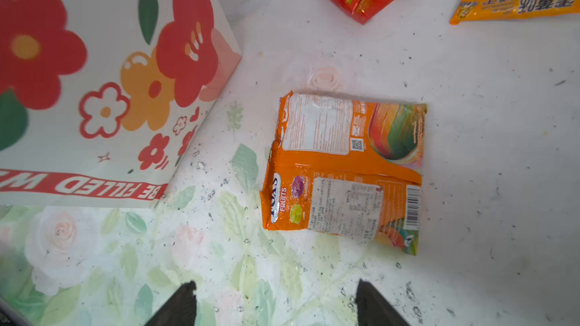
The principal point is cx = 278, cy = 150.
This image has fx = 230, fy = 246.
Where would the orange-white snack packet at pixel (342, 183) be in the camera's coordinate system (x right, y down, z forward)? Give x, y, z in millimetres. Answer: (59, 14, 194)
